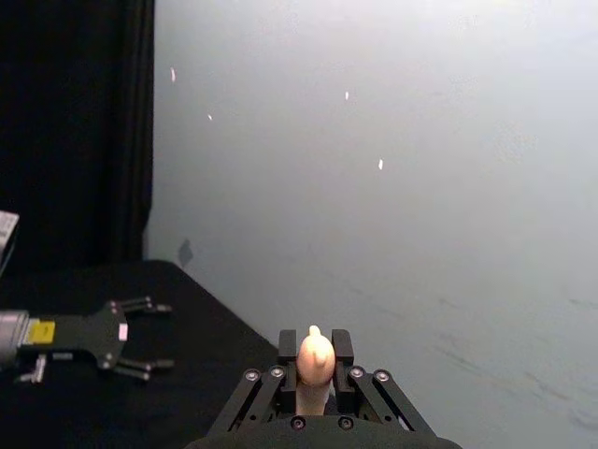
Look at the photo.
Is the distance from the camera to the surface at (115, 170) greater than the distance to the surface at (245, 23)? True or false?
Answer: True
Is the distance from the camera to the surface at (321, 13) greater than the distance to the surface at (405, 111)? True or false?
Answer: True
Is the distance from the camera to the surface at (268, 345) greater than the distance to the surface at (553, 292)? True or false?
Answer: True
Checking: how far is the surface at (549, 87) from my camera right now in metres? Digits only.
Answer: 0.352
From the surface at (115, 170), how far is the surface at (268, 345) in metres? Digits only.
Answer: 0.611
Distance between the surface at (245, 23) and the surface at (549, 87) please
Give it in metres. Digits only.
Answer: 0.519
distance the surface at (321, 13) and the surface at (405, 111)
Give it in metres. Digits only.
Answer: 0.214
